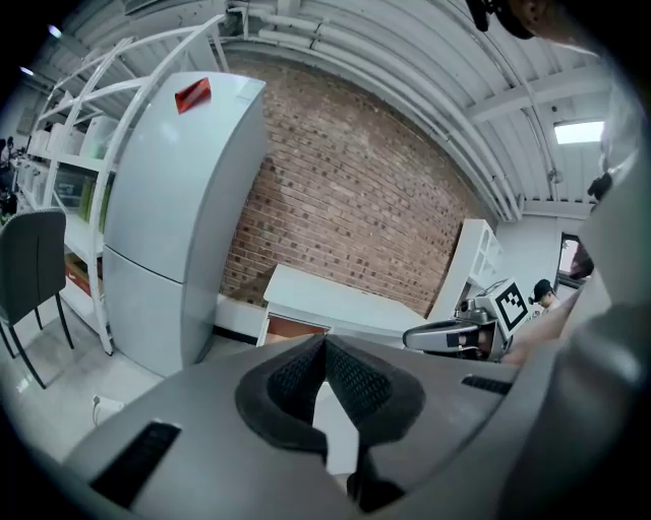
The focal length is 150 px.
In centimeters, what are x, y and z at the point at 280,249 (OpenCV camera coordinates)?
(-32.8, -8.2, 112.6)

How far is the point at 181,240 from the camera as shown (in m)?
0.44

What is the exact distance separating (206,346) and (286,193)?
1303 mm

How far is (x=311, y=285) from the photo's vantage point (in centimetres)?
95.5

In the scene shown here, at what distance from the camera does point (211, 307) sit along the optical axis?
91.2cm

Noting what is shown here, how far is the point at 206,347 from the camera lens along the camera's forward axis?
89.3cm

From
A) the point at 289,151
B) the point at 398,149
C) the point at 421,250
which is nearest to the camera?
the point at 289,151

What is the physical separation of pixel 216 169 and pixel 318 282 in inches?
34.89

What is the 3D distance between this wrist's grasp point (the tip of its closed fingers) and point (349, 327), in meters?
0.64

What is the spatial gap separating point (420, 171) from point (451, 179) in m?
0.54

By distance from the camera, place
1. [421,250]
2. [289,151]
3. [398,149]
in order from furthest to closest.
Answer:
1. [421,250]
2. [398,149]
3. [289,151]

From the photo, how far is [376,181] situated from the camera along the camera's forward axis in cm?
119.3

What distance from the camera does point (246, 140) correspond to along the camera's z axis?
1.831ft

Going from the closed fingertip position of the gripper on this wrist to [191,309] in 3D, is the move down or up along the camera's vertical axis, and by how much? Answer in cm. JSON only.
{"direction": "down", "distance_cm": 19.1}

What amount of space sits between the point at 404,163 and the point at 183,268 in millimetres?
1772

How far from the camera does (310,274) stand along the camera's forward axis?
3.944ft

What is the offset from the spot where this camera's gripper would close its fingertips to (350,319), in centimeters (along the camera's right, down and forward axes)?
(11.5, 22.3, 57.3)

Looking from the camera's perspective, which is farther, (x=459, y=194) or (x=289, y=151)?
(x=459, y=194)

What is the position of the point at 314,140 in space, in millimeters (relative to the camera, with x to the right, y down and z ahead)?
(-71, -937, 1021)

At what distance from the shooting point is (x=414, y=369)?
5.3cm

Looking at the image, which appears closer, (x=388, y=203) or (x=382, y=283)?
(x=388, y=203)

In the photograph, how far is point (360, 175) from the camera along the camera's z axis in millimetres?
1152

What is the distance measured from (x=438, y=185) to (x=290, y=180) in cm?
154.5

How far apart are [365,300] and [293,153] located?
4.018 ft

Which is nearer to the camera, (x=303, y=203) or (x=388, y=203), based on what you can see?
(x=303, y=203)

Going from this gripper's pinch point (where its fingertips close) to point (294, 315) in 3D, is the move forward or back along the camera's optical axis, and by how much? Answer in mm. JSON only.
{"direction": "forward", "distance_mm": 546}

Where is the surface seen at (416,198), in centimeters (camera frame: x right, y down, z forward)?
(90.2, -60.5, 131.0)
